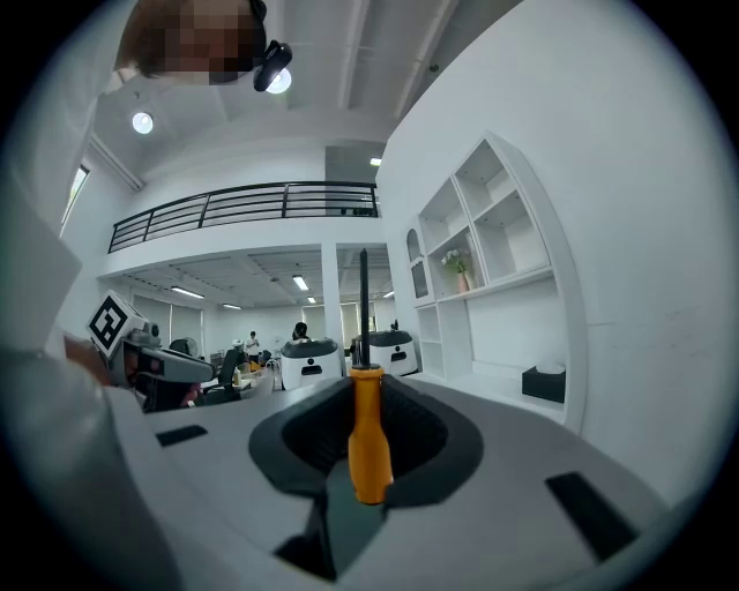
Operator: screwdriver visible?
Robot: Yes.
